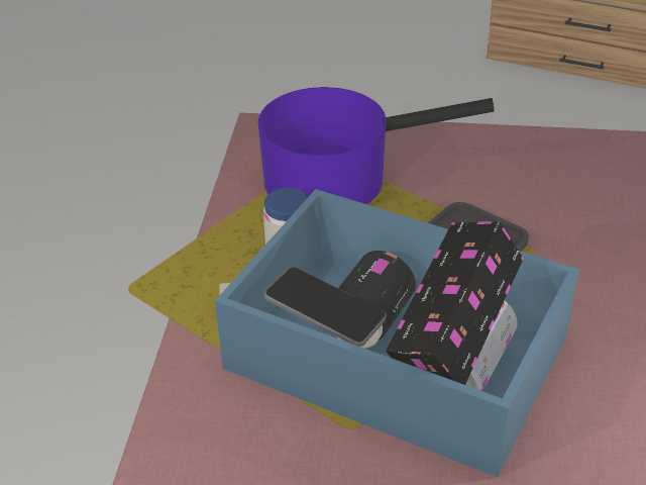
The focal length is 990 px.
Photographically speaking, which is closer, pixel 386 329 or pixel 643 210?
pixel 386 329

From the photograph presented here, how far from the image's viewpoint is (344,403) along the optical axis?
1.21 meters

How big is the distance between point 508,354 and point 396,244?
213mm

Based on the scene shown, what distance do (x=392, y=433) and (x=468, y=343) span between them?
15.5cm

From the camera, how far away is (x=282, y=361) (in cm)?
122.3

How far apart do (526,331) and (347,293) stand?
25.8 cm

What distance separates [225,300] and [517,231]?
50.4 centimetres

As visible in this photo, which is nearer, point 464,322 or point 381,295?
point 464,322

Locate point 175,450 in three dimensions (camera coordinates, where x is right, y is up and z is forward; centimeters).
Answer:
(-17.8, -25.0, 119.2)

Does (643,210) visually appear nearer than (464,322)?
No

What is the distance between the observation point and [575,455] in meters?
1.18

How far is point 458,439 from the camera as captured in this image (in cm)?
114.5

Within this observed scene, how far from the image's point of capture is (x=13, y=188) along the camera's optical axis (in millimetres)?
2792

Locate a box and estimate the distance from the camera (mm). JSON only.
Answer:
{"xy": [457, 300], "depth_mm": 1134}

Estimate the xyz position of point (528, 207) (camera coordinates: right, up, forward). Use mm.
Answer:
(322, 55, 1549)

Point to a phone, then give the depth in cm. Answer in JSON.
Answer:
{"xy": [325, 306], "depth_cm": 123.9}

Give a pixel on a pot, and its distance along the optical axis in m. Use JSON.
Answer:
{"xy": [336, 132], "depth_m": 1.666}

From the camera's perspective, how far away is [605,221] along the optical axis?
151.7 centimetres

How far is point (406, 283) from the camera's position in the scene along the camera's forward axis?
1318 millimetres

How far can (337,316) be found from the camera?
4.027ft
